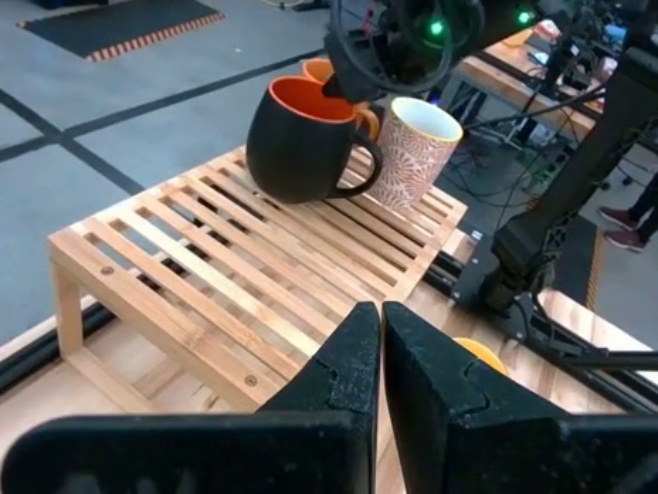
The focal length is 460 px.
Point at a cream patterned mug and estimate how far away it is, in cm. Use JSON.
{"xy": [416, 155], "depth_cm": 48.8}
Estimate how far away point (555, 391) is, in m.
0.663
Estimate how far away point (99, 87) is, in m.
2.511
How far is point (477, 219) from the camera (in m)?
2.500
